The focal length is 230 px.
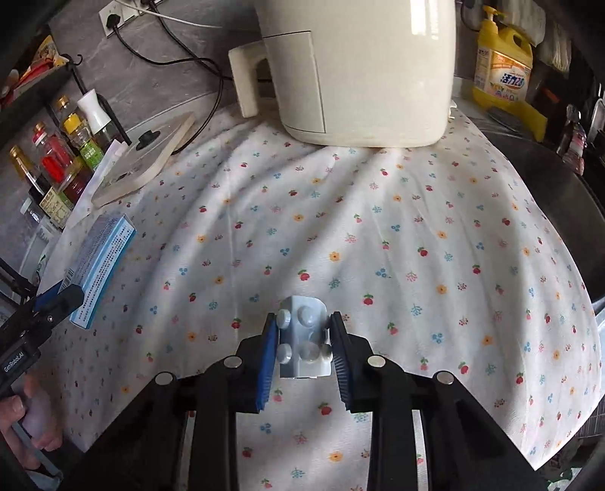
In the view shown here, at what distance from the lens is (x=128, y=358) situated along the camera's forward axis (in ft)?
0.455

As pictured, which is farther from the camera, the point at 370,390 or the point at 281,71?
the point at 281,71

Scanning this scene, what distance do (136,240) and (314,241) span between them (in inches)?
8.07

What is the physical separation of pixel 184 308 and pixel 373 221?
0.534 feet

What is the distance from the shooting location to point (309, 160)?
221mm

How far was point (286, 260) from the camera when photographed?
16.9 cm

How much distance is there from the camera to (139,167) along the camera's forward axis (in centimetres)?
26.6

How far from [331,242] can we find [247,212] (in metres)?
0.084

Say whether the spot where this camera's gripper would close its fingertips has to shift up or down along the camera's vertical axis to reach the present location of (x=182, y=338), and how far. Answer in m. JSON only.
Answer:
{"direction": "down", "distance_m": 0.023}

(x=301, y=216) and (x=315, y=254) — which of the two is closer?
(x=315, y=254)

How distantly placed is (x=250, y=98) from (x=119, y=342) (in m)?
0.324

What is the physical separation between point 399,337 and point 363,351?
2.35 inches

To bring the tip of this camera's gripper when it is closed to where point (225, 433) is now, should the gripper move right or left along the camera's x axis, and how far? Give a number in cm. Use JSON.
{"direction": "left", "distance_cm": 2.0}

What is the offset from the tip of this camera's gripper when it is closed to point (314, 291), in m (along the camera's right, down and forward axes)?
(0.007, -0.015, 0.023)

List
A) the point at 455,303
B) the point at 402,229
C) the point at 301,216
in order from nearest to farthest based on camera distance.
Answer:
1. the point at 455,303
2. the point at 402,229
3. the point at 301,216

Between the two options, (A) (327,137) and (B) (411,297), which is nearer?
(B) (411,297)

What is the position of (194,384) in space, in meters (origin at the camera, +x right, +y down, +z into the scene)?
(-0.036, 0.042, 0.064)

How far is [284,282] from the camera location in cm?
15.9

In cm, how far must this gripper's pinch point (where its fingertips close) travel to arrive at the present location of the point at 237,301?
5.6

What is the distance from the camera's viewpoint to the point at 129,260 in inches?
7.97

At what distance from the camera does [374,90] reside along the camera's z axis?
0.523ft

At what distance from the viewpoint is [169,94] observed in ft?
1.082

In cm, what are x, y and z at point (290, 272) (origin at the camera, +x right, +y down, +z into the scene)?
(-0.8, 1.0, 16.2)

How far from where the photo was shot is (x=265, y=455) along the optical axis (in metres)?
0.099

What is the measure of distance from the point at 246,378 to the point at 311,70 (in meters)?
0.224

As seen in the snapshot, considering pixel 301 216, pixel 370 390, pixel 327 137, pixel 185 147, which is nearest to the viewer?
pixel 370 390

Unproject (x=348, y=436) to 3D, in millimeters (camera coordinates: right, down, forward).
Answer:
(26, 100, 100)
